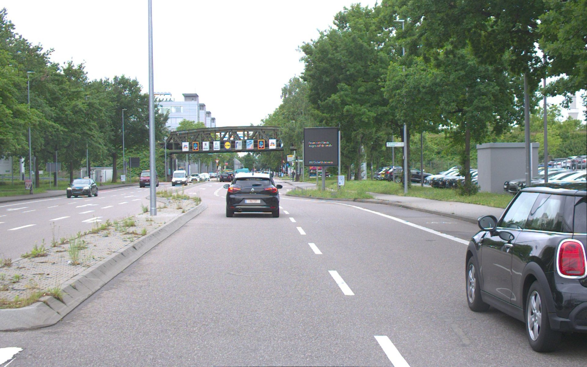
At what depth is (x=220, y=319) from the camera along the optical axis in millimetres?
10627

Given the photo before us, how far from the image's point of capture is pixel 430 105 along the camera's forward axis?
159 feet

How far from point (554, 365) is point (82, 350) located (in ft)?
12.7

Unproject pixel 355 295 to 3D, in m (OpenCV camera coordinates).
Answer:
(0.77, 1.40, 12.70)

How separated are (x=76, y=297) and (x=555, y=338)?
206 inches

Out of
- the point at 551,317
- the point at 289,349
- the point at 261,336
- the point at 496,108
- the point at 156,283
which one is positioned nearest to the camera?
the point at 551,317

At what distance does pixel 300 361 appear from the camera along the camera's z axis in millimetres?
8405

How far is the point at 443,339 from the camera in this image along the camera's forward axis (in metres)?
9.60

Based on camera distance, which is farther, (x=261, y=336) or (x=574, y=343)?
(x=261, y=336)

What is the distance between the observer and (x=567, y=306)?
310 inches

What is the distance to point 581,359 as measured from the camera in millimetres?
7978

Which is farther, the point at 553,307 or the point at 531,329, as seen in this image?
the point at 531,329

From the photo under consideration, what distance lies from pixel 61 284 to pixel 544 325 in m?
6.00

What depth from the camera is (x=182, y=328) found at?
10065mm

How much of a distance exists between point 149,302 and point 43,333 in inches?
93.4

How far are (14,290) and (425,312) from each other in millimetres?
4457

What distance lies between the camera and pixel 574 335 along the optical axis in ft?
25.9

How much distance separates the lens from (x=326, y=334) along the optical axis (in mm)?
9797

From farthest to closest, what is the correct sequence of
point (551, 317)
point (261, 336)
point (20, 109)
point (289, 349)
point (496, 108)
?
point (20, 109) → point (496, 108) → point (261, 336) → point (289, 349) → point (551, 317)

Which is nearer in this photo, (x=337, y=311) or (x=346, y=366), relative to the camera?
(x=346, y=366)

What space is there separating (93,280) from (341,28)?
62.3 meters

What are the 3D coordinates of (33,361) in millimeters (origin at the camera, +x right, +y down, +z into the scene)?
(-2032, 1425, 8246)

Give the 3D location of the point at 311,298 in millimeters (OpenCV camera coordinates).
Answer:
(232, 1397, 12363)
